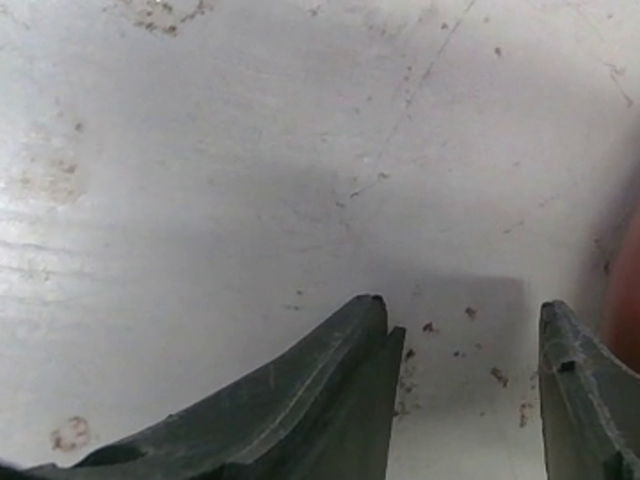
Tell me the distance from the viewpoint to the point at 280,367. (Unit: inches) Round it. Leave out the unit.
4
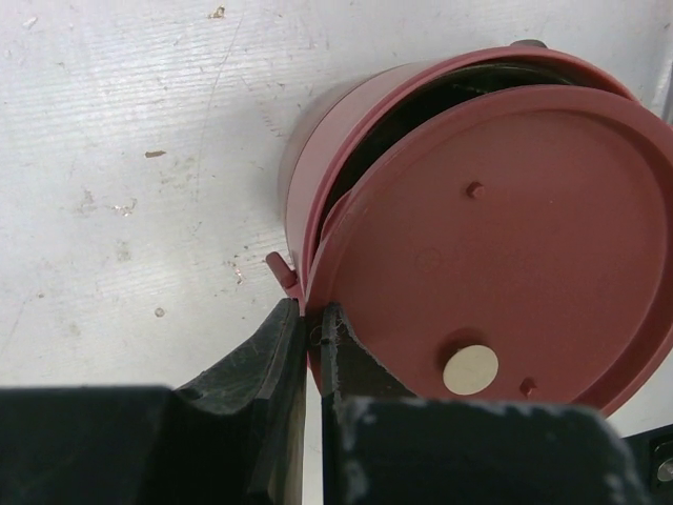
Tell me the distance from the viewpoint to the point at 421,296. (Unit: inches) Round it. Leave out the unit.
6
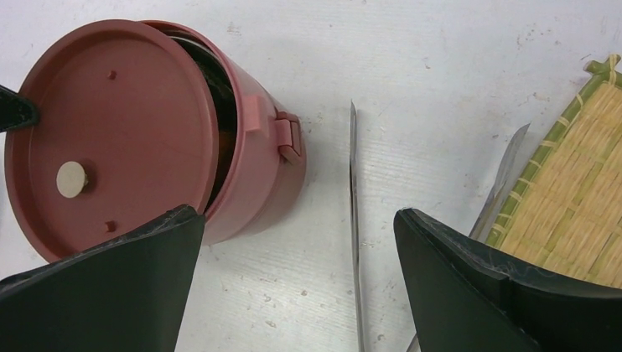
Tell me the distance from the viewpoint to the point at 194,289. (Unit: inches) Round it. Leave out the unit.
15
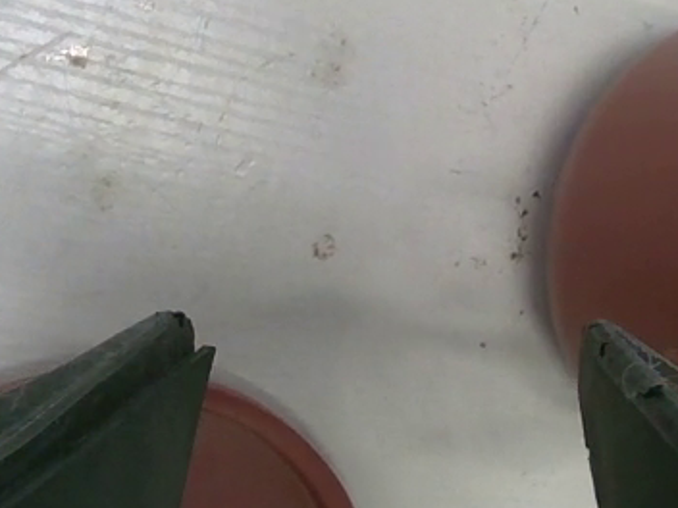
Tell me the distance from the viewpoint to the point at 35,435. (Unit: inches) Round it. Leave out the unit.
4
